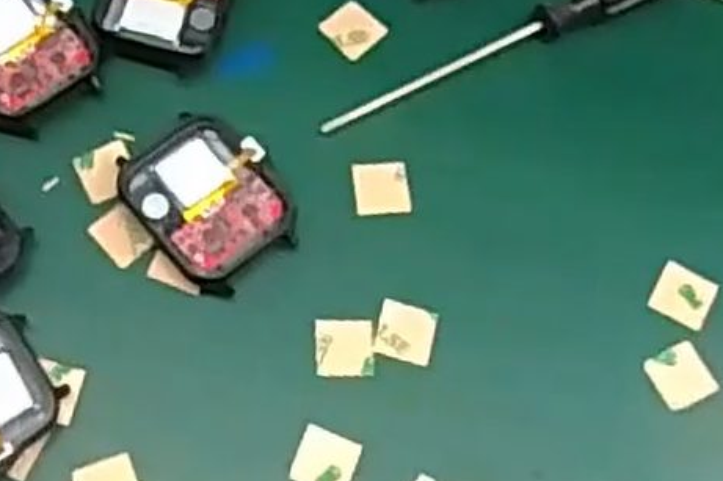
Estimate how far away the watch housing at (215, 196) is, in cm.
32.7
